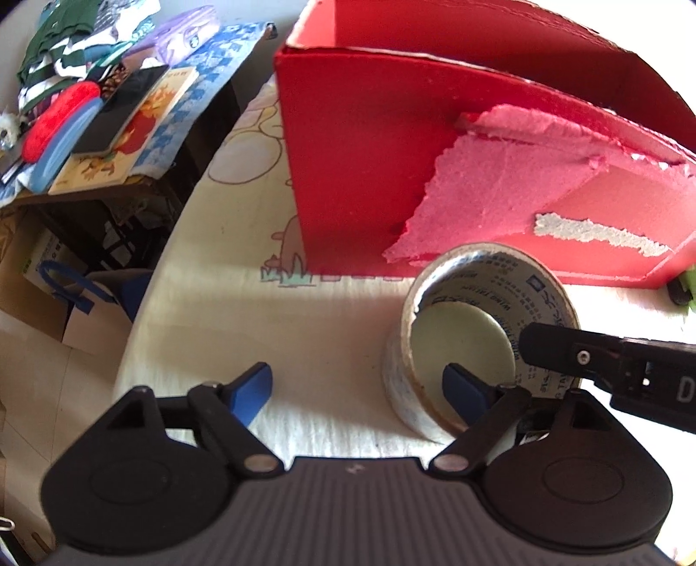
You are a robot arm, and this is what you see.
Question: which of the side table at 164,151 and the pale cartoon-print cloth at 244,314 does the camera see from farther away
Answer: the side table

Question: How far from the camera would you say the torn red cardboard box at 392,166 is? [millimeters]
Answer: 107 millimeters

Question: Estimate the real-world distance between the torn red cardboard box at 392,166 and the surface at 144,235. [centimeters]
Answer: 109.0 centimeters

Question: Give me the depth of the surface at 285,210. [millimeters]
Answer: 206 millimeters

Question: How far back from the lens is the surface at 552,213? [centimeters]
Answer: 12.2 centimeters

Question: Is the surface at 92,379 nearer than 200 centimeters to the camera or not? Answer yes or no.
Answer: yes

